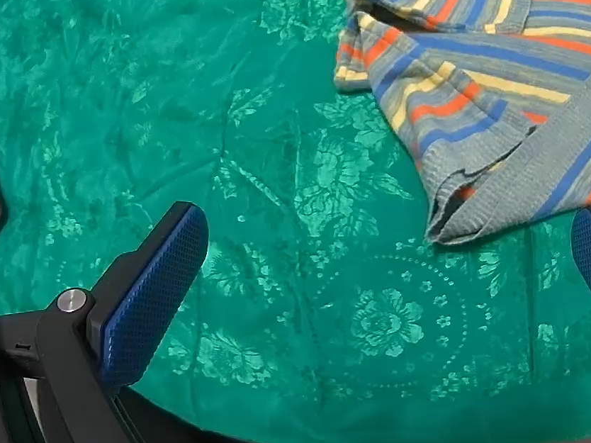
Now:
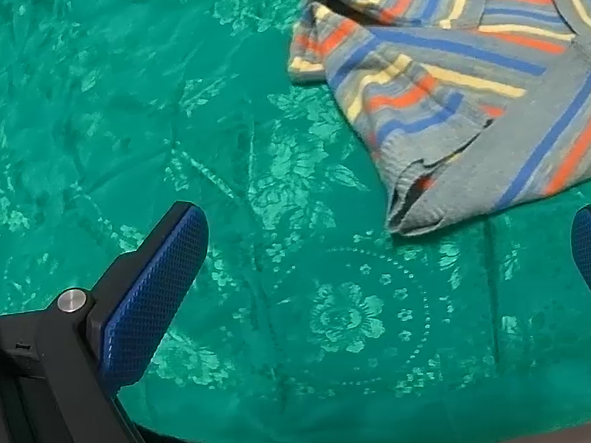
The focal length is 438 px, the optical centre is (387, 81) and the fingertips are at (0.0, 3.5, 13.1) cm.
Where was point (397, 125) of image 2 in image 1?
[439, 134]
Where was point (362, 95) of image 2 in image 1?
[406, 104]
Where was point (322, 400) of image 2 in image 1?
[359, 402]
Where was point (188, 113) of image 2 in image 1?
[236, 123]
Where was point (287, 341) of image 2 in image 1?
[329, 344]
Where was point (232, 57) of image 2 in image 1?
[279, 67]
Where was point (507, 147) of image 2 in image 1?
[549, 155]
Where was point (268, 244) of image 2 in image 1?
[313, 251]
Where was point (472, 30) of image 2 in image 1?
[516, 35]
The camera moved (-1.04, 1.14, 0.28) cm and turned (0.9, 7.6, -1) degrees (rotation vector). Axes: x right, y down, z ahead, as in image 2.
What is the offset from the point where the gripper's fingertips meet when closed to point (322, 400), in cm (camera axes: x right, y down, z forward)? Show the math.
In image 1: (359, 402)
Lens distortion: too large to triangulate
Depth: about 20.2 cm
Right of the camera: about -3.8 cm
Down from the camera: about 18.5 cm
From the fingertips = (right, down, depth) - fingertips = (-3.8, 18.5, 20.2) - (0.0, 3.5, 13.1) = (-3.8, 15.0, 7.1) cm
Would the fingertips close on that exact spot? no
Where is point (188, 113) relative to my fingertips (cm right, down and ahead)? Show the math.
In image 1: (236, 123)
Lens distortion: too large to triangulate
Depth: about 31.1 cm
Right of the camera: about -15.3 cm
Down from the camera: about 2.5 cm
From the fingertips = (right, down, depth) - fingertips = (-15.3, 2.5, 31.1) - (0.0, 3.5, 13.1) = (-15.3, -1.0, 18.0) cm
Would the fingertips close on that exact spot? no
